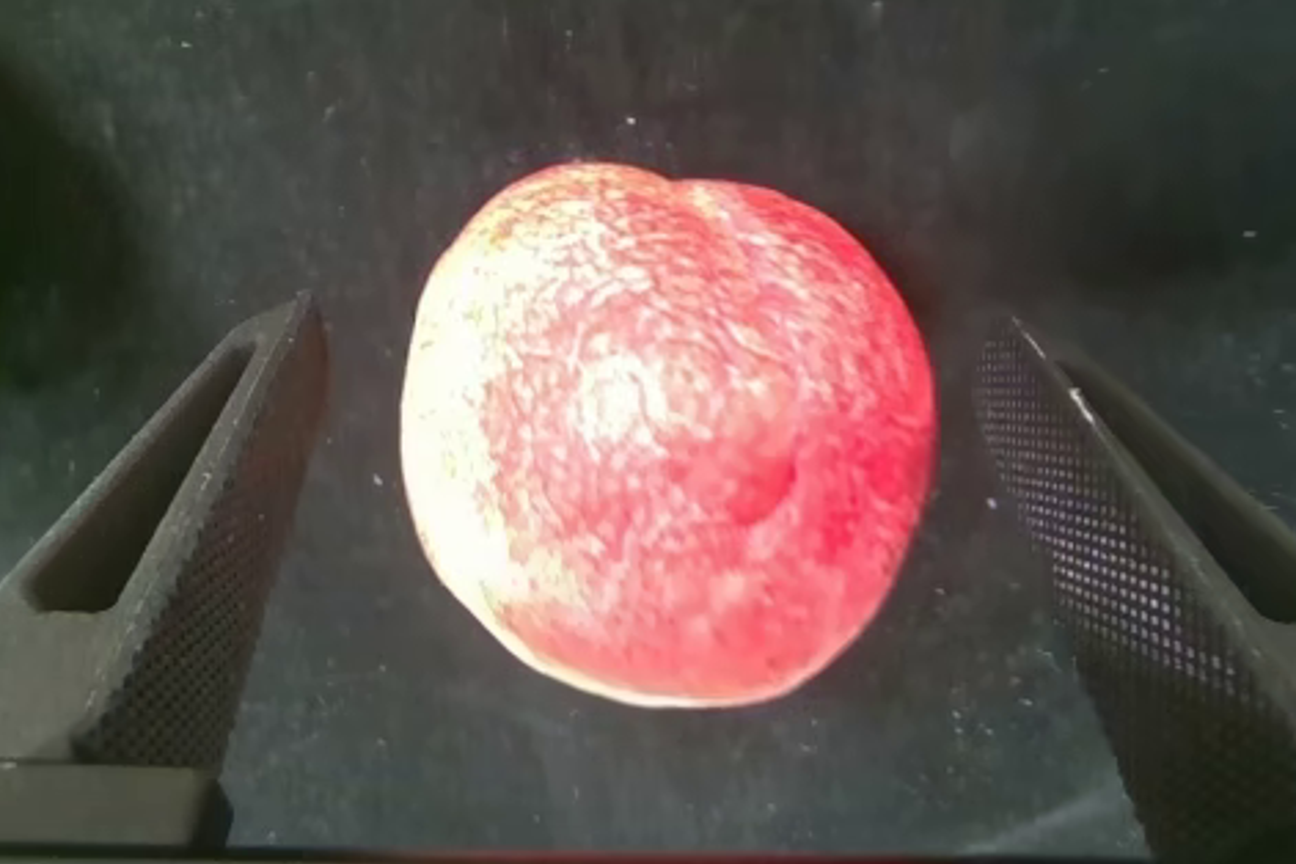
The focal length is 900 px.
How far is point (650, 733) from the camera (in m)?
0.17
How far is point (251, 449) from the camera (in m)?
0.10
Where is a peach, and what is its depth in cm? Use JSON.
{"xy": [664, 436], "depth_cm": 7.8}
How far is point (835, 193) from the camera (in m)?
0.13
